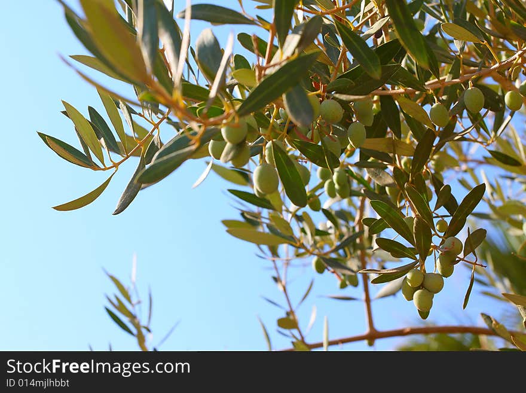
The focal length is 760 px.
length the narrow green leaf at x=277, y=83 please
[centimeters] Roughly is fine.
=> 6 cm
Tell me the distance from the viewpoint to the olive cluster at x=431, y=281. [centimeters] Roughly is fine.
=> 60 cm
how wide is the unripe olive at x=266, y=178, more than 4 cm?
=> Nope
